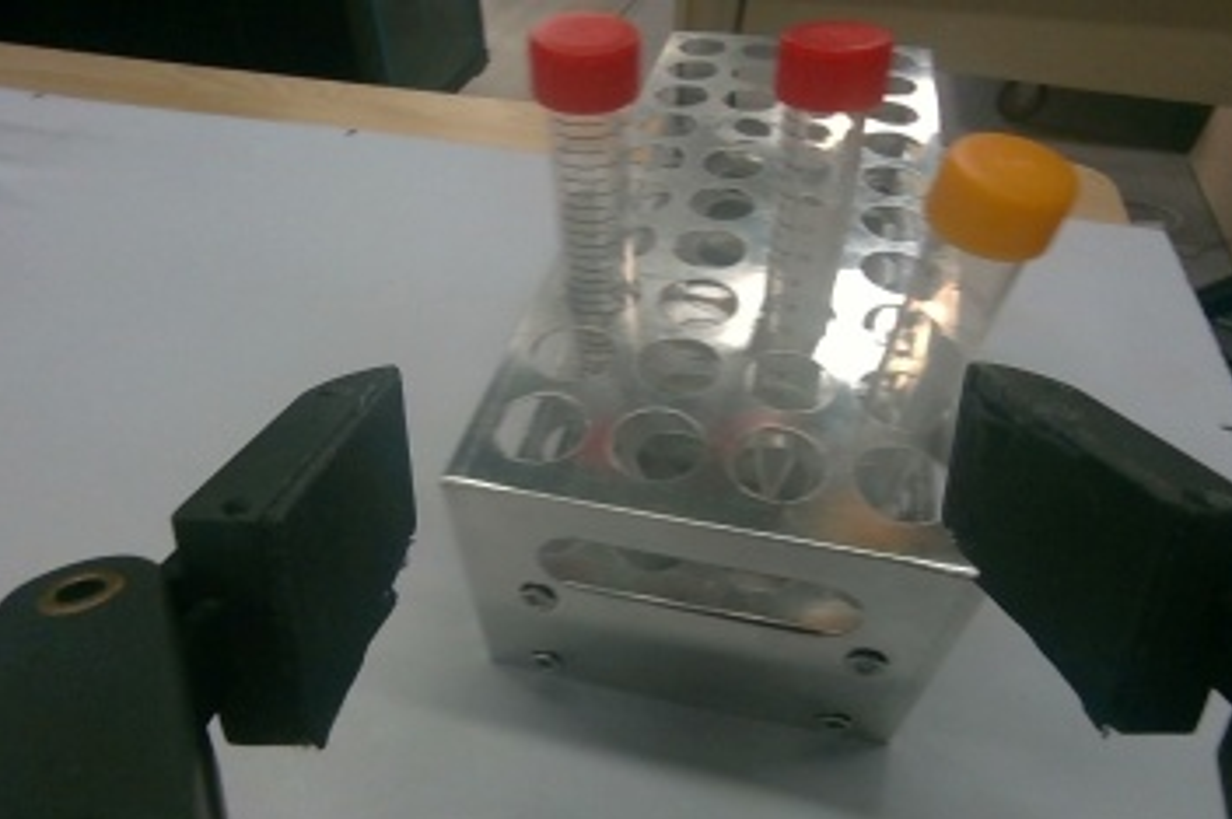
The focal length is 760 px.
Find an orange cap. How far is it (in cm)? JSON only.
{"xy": [1006, 187], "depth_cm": 11.4}
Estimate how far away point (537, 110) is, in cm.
47.0
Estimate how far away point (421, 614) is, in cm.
20.5
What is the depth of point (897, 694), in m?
0.16
